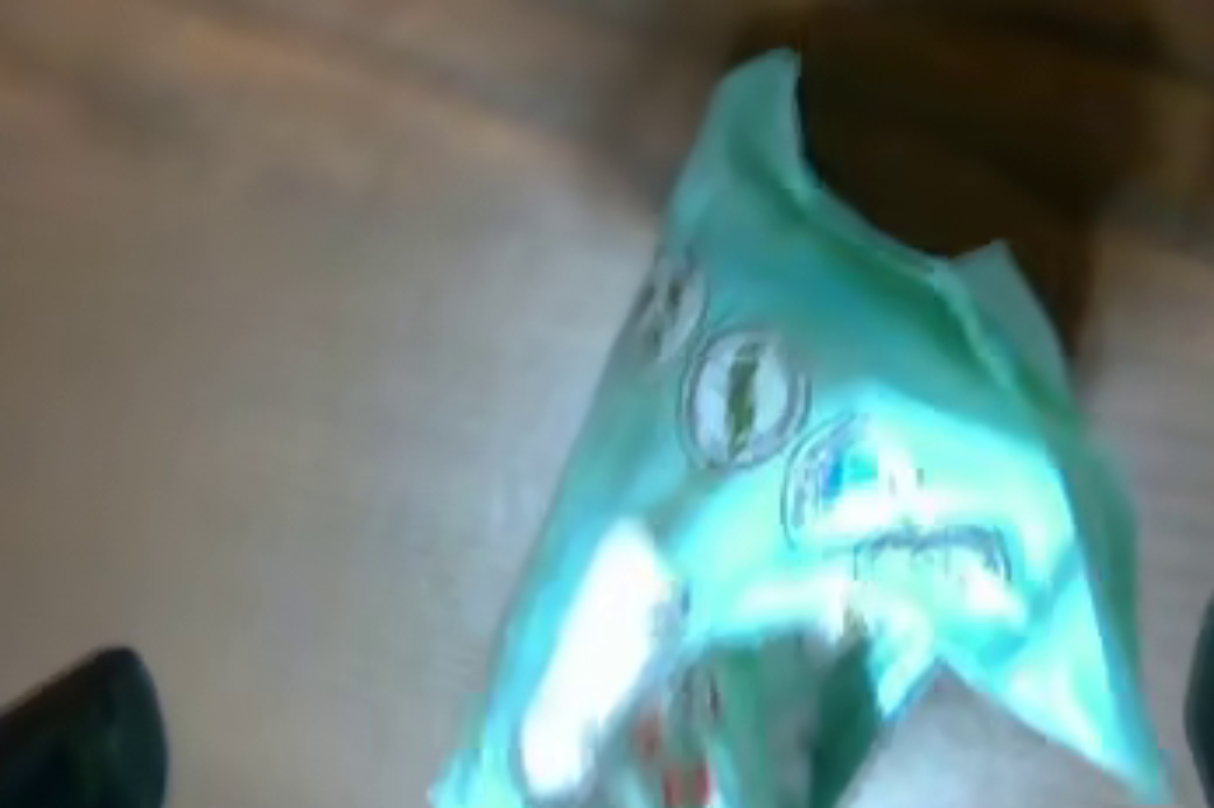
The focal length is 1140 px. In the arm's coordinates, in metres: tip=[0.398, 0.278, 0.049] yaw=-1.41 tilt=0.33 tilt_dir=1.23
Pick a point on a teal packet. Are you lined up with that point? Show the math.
Teal packet: at (830, 526)
Going straight down, the gripper lands at: (682, 644)
Error right in the picture ≈ 0.014 m
Error up in the picture ≈ 0.015 m
Picture right, in the arm's axes = (cos(yaw), sin(yaw)) = (cos(-1.41), sin(-1.41)) = (0.160, -0.987)
Picture up, in the arm's axes = (-sin(yaw), cos(yaw)) = (0.987, 0.160)
Move = error right × picture right + error up × picture up = 0.014 × (0.160, -0.987) + 0.015 × (0.987, 0.160) = (0.017, -0.011) m
Target = tip + move = (0.398, 0.278) + (0.017, -0.011) = (0.415, 0.267) m
Length of the move = √(0.017² + (-0.011)²) = 0.02025 m
Lined up (within 0.02 m)? 0.02025 ≥ 0.02, so no
